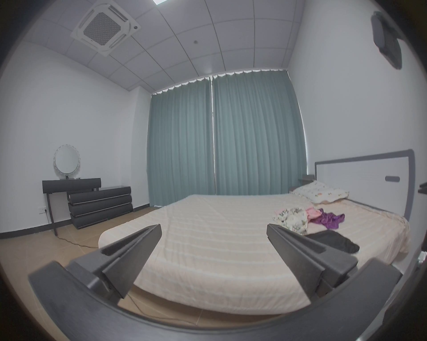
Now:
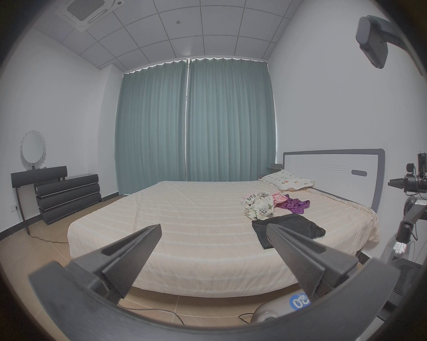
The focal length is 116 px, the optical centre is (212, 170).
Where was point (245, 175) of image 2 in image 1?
[275, 187]
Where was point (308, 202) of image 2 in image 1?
[343, 215]
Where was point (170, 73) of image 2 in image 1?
[195, 91]
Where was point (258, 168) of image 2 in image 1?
[288, 180]
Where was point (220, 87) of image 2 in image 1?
[244, 100]
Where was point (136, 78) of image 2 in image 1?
[163, 98]
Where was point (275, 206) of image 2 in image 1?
[309, 221]
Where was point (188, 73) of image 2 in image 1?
[212, 90]
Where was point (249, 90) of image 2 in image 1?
[273, 101]
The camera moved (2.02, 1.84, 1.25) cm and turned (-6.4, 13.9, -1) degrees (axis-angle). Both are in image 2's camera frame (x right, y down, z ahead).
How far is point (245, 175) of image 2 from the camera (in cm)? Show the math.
Match in image 1: (275, 187)
Lens distortion: too large to triangulate
Depth ~ 209.4 cm
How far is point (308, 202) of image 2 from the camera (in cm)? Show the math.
Match in image 1: (343, 215)
Lens distortion: too large to triangulate
Depth ~ 70.5 cm
